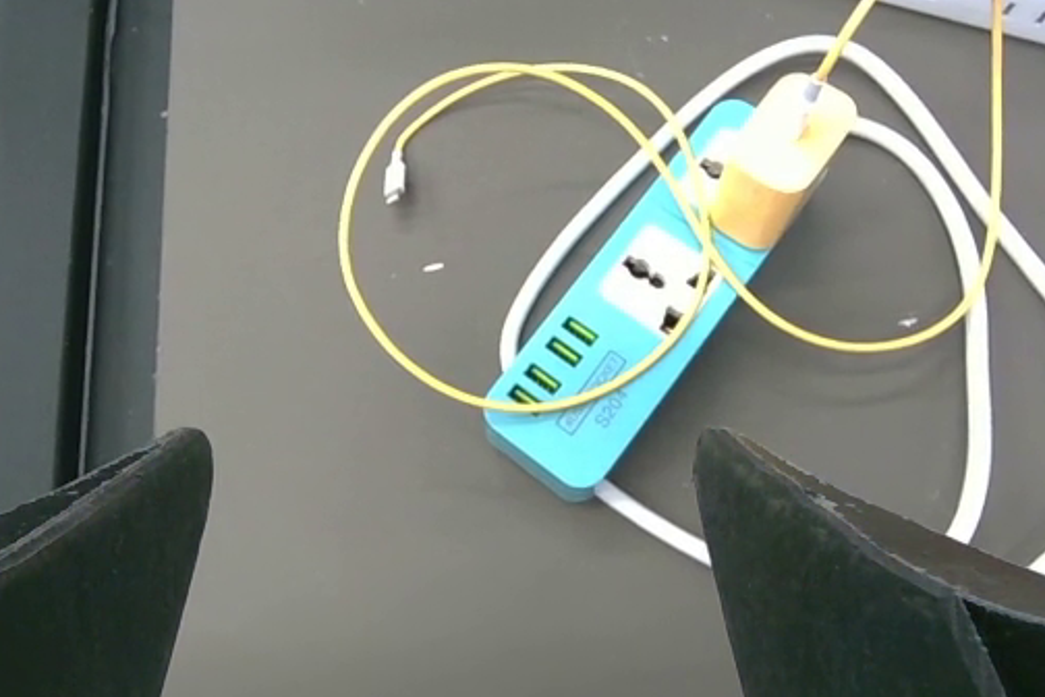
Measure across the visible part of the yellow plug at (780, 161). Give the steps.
Real size: about 2.9 cm
Endpoints: (737, 135), (818, 185)
Size in pixels = sqrt((818 - 737)^2 + (185 - 135)^2) = 95 px
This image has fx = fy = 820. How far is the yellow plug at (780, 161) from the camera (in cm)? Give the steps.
Distance from the camera = focal length * real size / size in pixels = 820 * 2.9 / 95 = 25.0 cm
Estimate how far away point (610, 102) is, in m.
0.35
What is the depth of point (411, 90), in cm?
35.9
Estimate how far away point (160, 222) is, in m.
0.37
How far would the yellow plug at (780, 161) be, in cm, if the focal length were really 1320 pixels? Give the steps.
Distance from the camera = focal length * real size / size in pixels = 1320 * 2.9 / 95 = 40.3 cm
